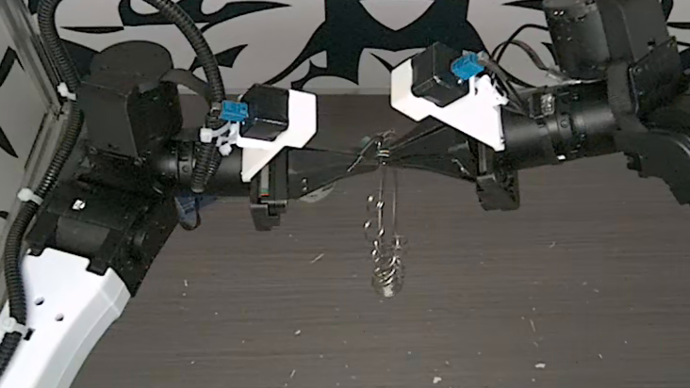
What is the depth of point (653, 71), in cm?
45.9
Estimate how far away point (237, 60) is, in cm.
122.2
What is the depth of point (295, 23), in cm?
116.1
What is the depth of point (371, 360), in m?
0.931
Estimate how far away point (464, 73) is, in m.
0.462
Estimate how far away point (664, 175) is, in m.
0.437
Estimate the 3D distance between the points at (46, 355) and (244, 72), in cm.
84.2
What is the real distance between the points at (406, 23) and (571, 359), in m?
0.578
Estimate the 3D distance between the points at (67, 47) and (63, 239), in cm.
79.4
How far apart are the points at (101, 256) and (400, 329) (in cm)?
56.1
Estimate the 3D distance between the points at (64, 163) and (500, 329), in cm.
63.9
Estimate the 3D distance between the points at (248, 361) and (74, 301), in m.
0.497
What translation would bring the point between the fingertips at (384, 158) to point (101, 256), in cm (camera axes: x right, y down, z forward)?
-19.2, 6.7, -10.5
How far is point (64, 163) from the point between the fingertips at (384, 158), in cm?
24.4
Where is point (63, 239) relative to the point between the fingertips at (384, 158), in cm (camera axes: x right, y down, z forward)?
-22.2, 5.6, -9.4
